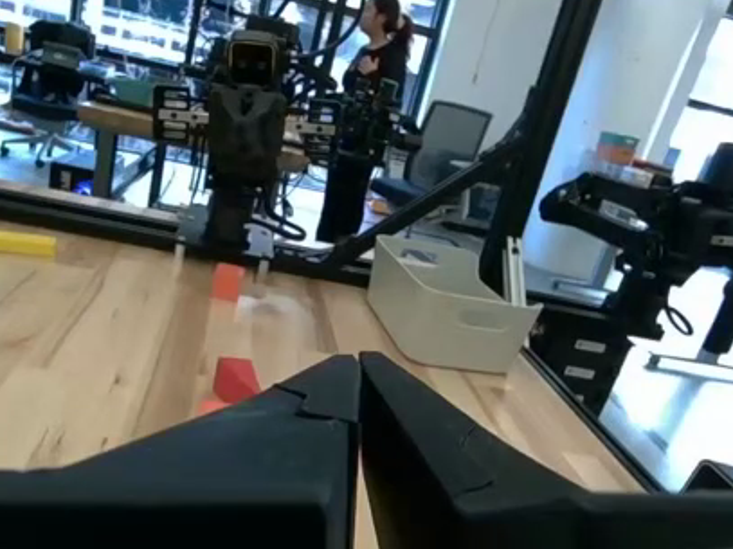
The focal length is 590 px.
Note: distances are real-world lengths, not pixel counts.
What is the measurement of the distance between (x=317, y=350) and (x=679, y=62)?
13.951 ft

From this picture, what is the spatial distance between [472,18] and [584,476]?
13.467 ft

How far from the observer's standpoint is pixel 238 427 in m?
0.068

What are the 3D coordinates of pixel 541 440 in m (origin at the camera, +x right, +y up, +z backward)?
(0.152, -0.146, -0.532)

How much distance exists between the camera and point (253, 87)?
1.845 ft

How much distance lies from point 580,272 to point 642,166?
2.692 feet

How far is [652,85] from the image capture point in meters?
4.135

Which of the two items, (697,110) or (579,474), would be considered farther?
(697,110)

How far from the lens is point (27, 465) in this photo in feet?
1.055

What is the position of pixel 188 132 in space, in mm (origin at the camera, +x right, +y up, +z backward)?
(-179, 142, -568)

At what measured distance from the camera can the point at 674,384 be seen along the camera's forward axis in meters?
3.516

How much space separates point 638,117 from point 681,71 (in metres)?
0.364

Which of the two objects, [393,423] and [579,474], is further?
[579,474]

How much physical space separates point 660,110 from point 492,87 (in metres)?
1.096

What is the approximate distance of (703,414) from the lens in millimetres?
3186

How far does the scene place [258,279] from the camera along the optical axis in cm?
71.7

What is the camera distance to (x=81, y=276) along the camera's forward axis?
587 mm

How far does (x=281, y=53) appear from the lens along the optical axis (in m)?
0.569

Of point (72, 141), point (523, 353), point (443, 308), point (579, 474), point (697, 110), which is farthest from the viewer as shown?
point (697, 110)

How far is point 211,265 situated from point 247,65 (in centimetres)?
26.0

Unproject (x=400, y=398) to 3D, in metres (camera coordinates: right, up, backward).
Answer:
(0.005, -0.018, -0.085)

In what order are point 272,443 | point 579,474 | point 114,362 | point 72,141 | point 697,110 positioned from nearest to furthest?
point 272,443
point 114,362
point 579,474
point 72,141
point 697,110
